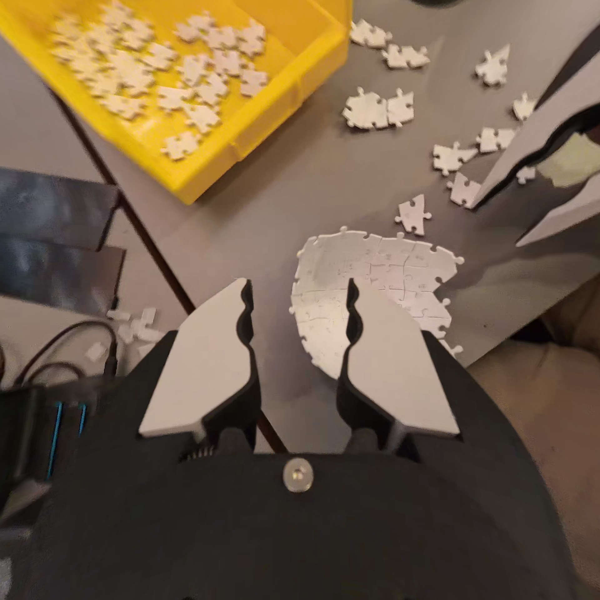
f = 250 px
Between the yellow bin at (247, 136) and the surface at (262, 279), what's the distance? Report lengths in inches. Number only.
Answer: 4.9
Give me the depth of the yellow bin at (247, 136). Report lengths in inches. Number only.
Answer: 8.5
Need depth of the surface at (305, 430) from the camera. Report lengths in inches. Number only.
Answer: 9.1
